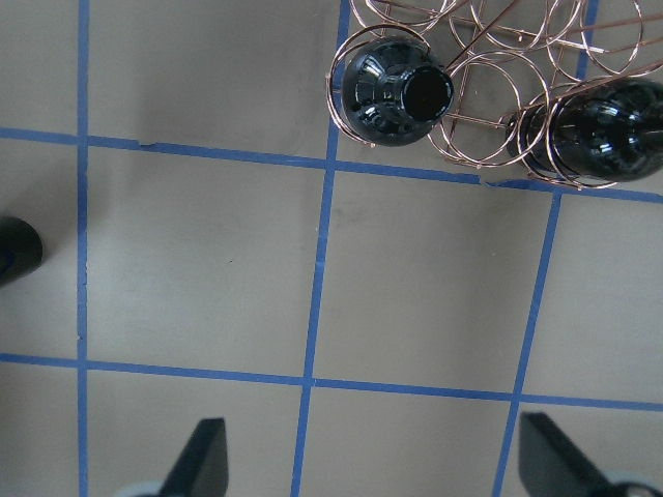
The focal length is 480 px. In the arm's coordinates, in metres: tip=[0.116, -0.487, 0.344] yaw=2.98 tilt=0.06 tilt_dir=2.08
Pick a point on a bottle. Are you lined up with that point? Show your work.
Bottle: pixel (397, 90)
Where the gripper would land: (334, 252)
Gap right in the image ≈ 0.026 m
Gap up in the image ≈ 0.121 m
Image right, in the arm's axes = (cos(yaw), sin(yaw)) = (cos(2.98), sin(2.98)) = (-0.987, 0.161)
Image up, in the arm's axes = (-sin(yaw), cos(yaw)) = (-0.161, -0.987)
Move = gap right * image right + gap up * image up = 0.026 * (-0.987, 0.161) + 0.121 * (-0.161, -0.987) = (-0.045, -0.115) m
Target = tip + move = (0.116, -0.487) + (-0.045, -0.115) = (0.071, -0.602) m
Distance to move = sqrt((-0.045)^2 + (-0.115)^2) = 0.123 m
Lined up (within 0.02 m)? 0.123 >= 0.02, so no
